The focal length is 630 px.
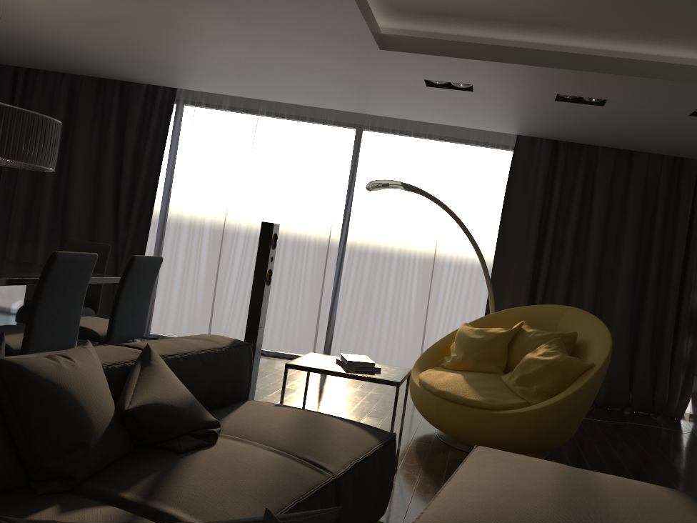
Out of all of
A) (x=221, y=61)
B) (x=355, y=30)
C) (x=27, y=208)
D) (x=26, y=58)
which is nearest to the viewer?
(x=355, y=30)

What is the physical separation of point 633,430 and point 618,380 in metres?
0.75

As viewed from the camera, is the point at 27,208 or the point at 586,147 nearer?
the point at 586,147

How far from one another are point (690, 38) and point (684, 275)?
298 centimetres

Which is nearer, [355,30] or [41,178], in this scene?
[355,30]

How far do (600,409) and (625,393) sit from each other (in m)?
0.29

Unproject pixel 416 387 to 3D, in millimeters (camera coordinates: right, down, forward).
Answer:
(475, 878, 4364)

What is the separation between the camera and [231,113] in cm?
667

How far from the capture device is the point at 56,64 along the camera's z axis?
613 cm

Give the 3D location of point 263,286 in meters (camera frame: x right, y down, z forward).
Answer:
(-0.46, 0.14, 3.52)

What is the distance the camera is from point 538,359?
3.94m

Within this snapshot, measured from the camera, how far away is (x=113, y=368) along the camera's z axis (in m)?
2.35

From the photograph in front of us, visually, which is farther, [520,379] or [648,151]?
[648,151]

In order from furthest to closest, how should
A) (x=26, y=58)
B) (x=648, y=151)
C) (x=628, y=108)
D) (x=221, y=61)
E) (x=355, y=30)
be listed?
(x=26, y=58) → (x=648, y=151) → (x=221, y=61) → (x=628, y=108) → (x=355, y=30)

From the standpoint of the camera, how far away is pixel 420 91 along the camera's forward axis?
4.89 meters

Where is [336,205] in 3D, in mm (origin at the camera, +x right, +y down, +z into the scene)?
(-115, -577, 6512)

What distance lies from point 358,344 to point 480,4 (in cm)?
382

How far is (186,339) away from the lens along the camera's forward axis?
9.77 feet

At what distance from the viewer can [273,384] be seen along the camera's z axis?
17.5 ft

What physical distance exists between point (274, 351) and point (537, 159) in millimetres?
3282

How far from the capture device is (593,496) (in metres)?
2.13

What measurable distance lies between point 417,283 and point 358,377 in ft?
10.9

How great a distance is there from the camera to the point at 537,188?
5856mm
